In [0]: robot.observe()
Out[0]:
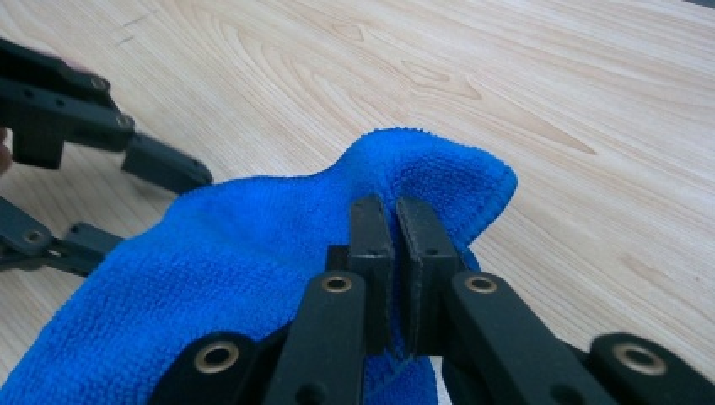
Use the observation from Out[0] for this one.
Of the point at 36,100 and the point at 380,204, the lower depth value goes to the point at 380,204.
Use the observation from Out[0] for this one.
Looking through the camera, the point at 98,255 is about 0.137m away.
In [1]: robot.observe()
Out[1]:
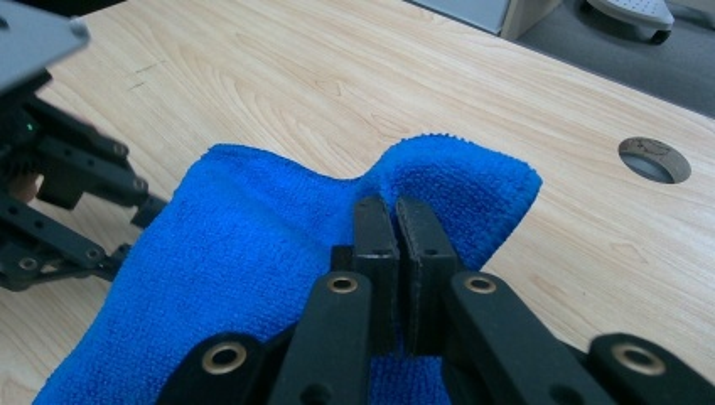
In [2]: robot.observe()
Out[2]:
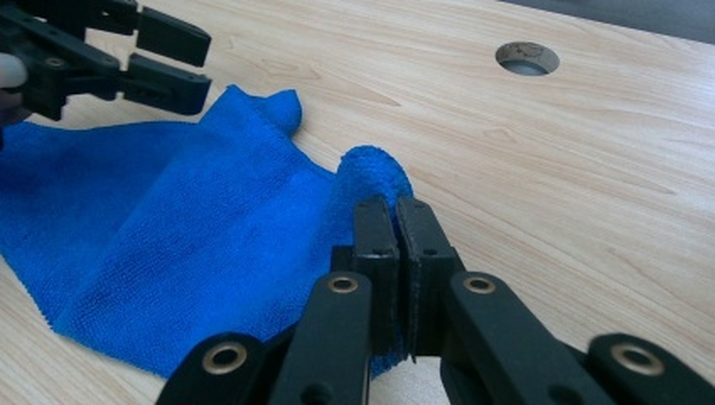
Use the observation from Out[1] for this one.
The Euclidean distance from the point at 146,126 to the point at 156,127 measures 0.009m.
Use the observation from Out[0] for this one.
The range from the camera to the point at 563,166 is 0.198m.
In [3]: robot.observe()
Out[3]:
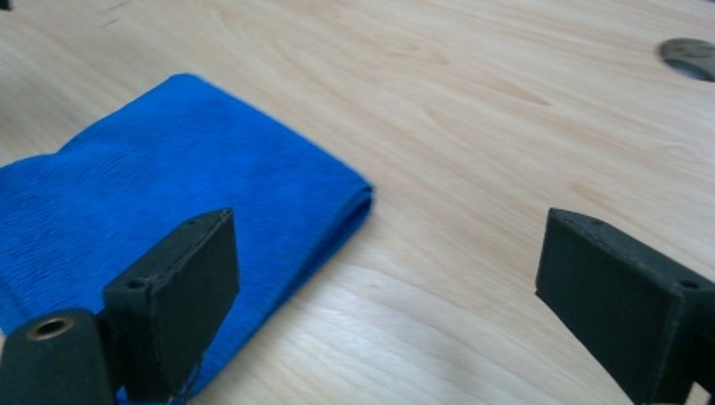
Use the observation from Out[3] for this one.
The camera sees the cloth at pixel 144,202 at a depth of 0.176m.
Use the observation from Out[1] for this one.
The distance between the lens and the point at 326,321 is 0.060m.
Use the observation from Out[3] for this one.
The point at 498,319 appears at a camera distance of 0.154m.
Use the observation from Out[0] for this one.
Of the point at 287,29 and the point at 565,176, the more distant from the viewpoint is the point at 287,29.
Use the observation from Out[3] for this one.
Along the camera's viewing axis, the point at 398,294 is 0.162m out.
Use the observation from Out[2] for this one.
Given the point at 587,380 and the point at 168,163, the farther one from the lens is the point at 168,163.
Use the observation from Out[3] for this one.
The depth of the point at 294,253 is 0.152m.
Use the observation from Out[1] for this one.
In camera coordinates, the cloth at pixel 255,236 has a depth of 0.125m.
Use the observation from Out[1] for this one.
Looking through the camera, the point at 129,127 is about 0.299m away.
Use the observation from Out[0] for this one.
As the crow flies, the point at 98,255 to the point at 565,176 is 0.219m.
